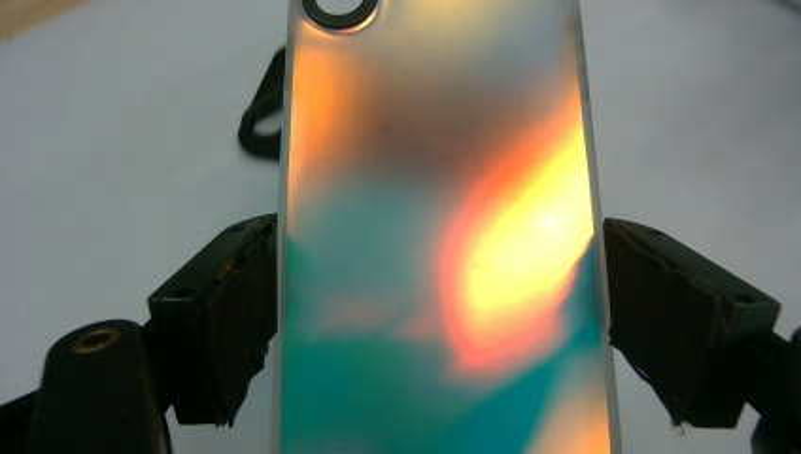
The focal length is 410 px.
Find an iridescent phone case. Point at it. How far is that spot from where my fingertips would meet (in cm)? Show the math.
Where the fingertips would meet: pixel (435, 254), depth ≈ 11.4 cm
Iridescent phone case: pixel (443, 356), depth ≈ 8.4 cm
Forward = object depth − fingertip depth = 8.4 − 11.4 = -3.0 cm
Right of the fingertips ≈ -0.1 cm
Down from the fingertips ≈ 1.9 cm
Straight-line distance = √(forward² + right² + down²) = √((-3.0)² + (-0.1)² + 1.9²) = 3.6 cm
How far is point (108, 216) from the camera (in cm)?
21.0
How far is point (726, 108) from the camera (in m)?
0.229
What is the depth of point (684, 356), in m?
0.064
